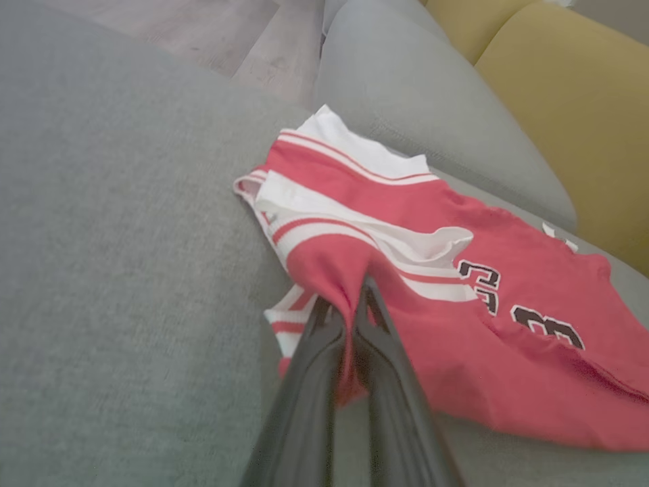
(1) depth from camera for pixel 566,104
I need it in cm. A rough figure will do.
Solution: 87
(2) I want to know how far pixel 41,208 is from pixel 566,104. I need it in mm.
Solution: 1138
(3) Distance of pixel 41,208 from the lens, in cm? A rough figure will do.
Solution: 16
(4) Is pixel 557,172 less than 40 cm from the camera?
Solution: Nope
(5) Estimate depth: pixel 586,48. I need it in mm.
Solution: 878
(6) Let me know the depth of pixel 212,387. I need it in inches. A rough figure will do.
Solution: 5
